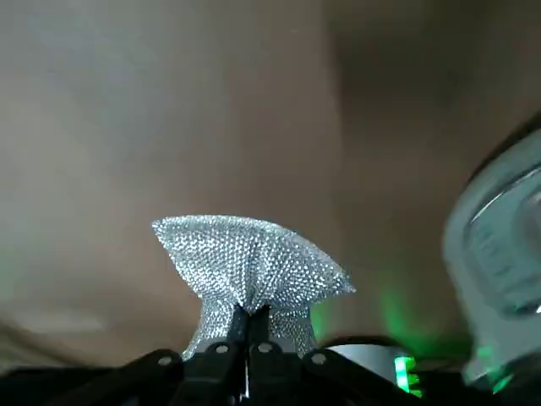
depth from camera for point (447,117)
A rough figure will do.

209 mm.

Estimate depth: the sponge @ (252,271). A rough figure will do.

144 mm.

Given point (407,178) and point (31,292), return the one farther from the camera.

Point (31,292).

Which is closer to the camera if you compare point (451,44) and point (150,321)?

Point (451,44).

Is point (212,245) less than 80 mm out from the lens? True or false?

False.

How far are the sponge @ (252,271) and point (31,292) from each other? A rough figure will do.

493 mm.

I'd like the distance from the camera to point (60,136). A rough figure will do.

242 mm.

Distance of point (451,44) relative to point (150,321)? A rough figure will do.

562 mm.

